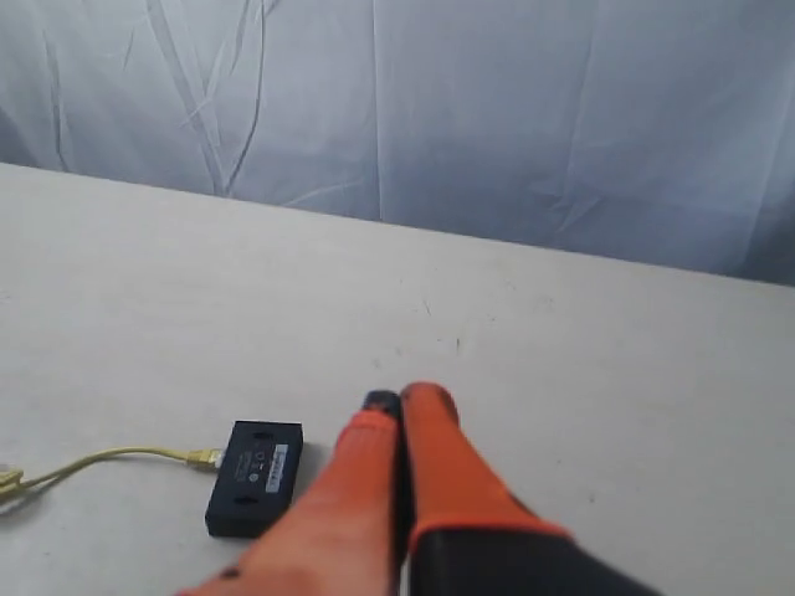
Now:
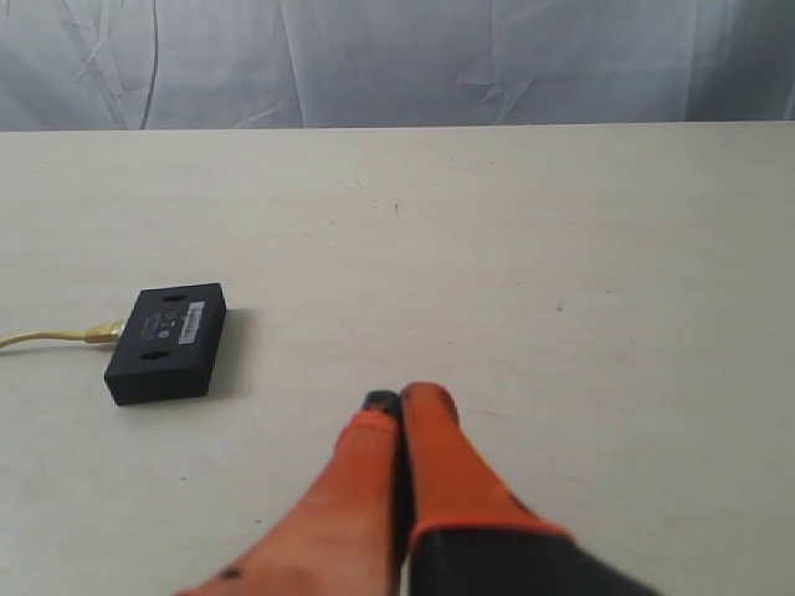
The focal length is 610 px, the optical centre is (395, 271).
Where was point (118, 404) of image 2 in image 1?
[211, 534]
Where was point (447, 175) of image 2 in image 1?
[508, 309]
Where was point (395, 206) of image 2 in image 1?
[457, 341]
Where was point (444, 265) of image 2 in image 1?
[495, 423]
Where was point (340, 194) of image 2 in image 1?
[409, 316]
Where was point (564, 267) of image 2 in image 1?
[603, 448]
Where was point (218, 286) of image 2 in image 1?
[299, 427]
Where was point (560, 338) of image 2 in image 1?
[589, 533]
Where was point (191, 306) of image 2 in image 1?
[277, 448]
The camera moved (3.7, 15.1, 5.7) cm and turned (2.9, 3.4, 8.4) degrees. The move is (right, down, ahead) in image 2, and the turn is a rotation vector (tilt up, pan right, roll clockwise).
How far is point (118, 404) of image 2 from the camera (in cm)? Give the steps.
Same point in image 1: (211, 534)
Lens distortion: small
With the camera's turn undone = (211, 534) rotated by (-2.9, -3.4, -8.4) degrees = (211, 605)
Disparity in y = 605 − 404 = 201 px
Pixels from centre = 605 − 271 = 334 px
Depth = (focal length × move down − pixels from centre × move ahead) ÷ disparity = (610 × 15.1 − 334 × 5.7) ÷ 201 = (9211 − 1903.8) ÷ 201 = 7307.2 ÷ 201 = 36.4 cm
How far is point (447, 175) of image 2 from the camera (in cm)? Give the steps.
Same point in image 1: (508, 309)
Lens distortion: small
With the camera's turn undone = (508, 309) rotated by (-2.9, -3.4, -8.4) degrees = (478, 325)
Disparity in y = 325 − 175 = 150 px
Pixels from centre = 325 − 271 = 54 px
Depth = (focal length × move down − pixels from centre × move ahead) ÷ disparity = (610 × 15.1 − 54 × 5.7) ÷ 150 = (9211 − 307.8) ÷ 150 = 8903.2 ÷ 150 = 59.4 cm
